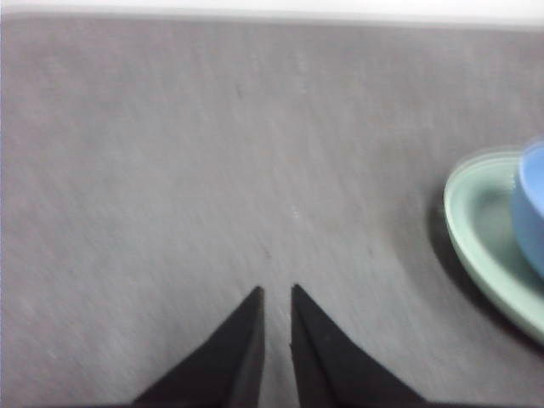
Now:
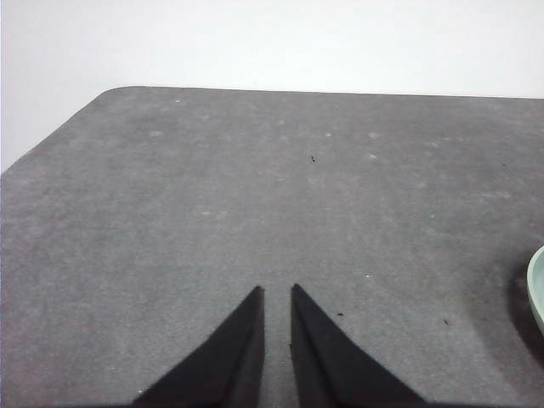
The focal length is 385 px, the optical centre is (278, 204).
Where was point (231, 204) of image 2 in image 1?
[151, 146]
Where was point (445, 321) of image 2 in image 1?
[367, 249]
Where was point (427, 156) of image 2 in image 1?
[356, 84]
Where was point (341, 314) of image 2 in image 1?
[270, 256]
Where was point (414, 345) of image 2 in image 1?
[338, 275]
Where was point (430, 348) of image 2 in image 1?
[352, 277]
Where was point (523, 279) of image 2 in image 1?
[441, 205]
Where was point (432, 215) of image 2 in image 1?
[358, 146]
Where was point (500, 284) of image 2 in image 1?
[418, 209]
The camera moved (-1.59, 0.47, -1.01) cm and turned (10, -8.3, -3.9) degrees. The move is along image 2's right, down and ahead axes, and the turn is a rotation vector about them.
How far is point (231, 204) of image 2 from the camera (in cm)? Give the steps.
Same point in image 1: (151, 146)
Lens distortion: small
Corrected for the turn = (151, 146) rotated by (-10, 8.3, 3.9) degrees = (213, 208)
Disparity in x = 213 - 231 = -18 px
Pixels from centre = 213 - 278 = -65 px
Depth = (focal length * move right - pixels from centre * move ahead) / disparity = (385 * (-1.59) - (-65) * (-1.01)) / (-18) = (-612.15 - 65.65) / (-18) = -677.8 / (-18) = 37.7 cm
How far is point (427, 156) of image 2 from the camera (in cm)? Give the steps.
Same point in image 1: (356, 84)
Lens distortion: small
Corrected for the turn = (356, 84) rotated by (-10, 8.3, 3.9) degrees = (418, 159)
Disparity in x = 418 - 427 = -9 px, too small to triangulate
Estimated depth ~ 49.3 cm
